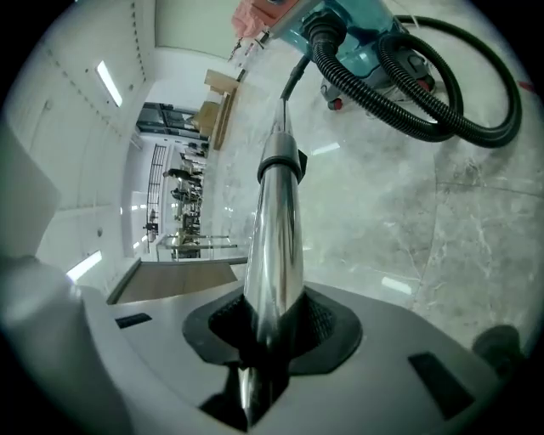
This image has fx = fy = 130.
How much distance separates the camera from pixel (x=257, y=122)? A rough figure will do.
The depth is 40 inches.

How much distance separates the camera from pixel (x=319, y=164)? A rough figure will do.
The depth is 17 inches.

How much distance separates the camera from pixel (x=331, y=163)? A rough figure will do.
The depth is 16 inches.

